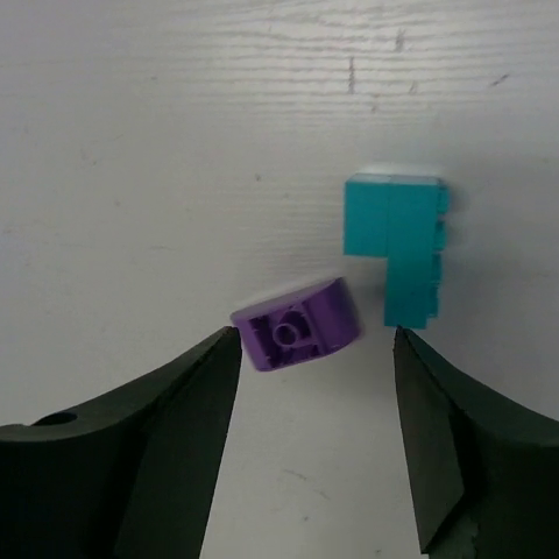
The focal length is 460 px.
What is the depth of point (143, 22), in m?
0.212
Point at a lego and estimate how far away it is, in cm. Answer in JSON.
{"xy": [303, 325], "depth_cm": 23.1}
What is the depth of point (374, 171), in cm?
21.6
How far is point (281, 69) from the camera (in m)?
0.208
